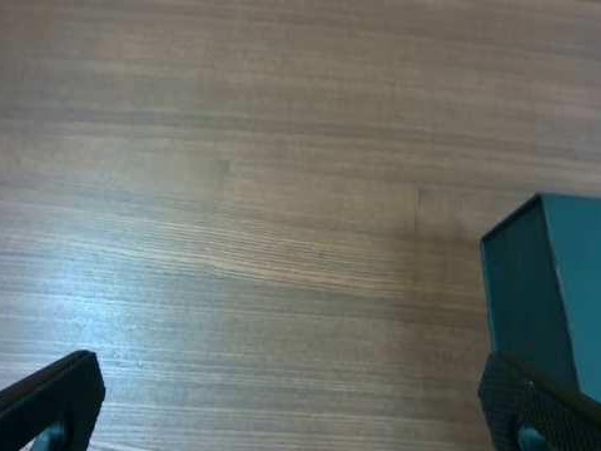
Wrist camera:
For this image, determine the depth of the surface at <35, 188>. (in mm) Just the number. 323
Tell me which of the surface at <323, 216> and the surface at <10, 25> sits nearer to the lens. surface at <323, 216>
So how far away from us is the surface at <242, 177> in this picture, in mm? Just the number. 343
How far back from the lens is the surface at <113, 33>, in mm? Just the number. 400
